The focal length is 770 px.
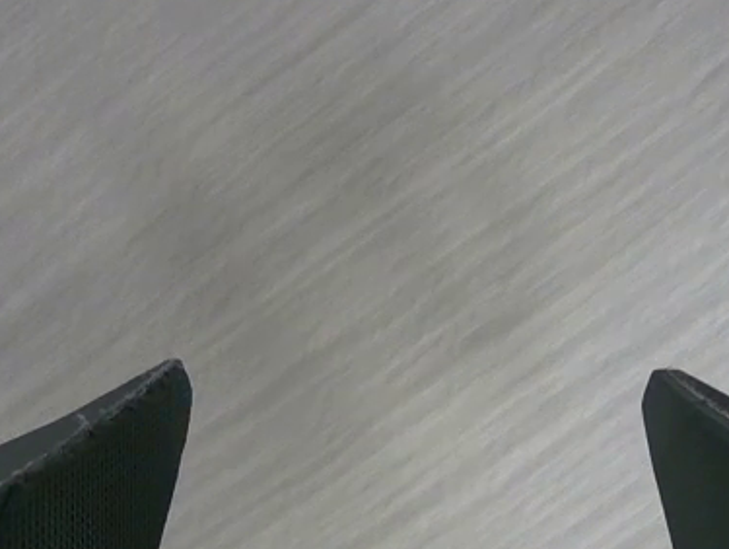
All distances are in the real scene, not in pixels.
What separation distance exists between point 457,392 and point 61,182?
187 mm

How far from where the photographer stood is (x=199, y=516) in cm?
33.0

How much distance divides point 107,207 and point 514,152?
0.170 meters

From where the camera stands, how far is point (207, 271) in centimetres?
32.5

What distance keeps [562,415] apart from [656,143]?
118 millimetres

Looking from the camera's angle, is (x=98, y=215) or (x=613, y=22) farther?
(x=98, y=215)

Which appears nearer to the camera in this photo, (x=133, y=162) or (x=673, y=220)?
(x=673, y=220)

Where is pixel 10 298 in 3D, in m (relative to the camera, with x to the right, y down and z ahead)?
(-0.148, 0.010, 0.336)

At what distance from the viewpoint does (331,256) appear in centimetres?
31.9

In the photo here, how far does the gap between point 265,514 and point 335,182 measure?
5.63 inches

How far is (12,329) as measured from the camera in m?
0.336

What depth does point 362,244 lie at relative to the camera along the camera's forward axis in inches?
12.49

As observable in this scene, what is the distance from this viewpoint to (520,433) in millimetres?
313

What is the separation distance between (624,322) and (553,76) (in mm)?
105

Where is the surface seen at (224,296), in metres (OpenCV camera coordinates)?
(-0.057, 0.009, 0.325)

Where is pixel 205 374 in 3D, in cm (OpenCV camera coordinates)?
(-6.6, 4.2, 32.7)

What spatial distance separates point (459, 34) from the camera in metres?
0.309

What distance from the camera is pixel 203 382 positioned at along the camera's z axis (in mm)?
328

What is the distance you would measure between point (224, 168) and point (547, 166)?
0.435ft

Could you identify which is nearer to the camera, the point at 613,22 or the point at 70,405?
the point at 613,22

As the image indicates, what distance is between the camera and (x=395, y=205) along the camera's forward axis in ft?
1.034
